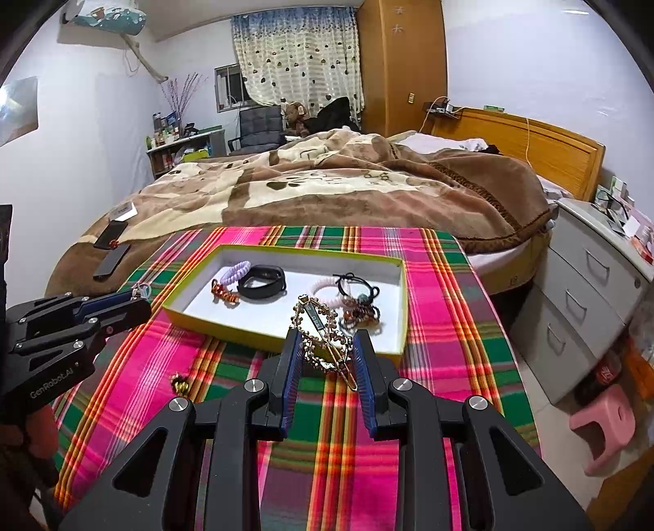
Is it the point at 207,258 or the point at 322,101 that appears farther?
the point at 322,101

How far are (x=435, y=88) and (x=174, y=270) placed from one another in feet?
7.19

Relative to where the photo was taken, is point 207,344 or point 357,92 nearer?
point 207,344

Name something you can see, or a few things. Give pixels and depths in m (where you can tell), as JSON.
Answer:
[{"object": "gold beaded clip", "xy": [323, 339], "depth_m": 0.129}, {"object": "wardrobe", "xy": [403, 65], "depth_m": 1.378}, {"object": "window", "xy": [230, 88]}]

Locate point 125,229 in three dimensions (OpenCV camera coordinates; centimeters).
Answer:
(-70.5, -15.8, 67.2)

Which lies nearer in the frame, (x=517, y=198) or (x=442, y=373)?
(x=442, y=373)

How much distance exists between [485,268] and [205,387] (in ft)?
2.18

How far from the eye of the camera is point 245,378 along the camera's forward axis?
8.80 inches

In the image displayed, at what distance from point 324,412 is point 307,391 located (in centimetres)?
2.7

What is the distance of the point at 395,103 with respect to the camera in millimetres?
1577

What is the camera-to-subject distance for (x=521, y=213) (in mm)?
574

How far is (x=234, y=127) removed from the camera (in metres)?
2.21

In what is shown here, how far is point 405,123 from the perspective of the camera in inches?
65.74

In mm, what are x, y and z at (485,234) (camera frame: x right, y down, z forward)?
(441, -110, 586)

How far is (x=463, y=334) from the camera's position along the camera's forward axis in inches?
9.84

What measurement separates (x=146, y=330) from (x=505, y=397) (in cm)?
42.9

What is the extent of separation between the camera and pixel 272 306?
0.992 ft

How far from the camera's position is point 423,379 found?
8.37 inches
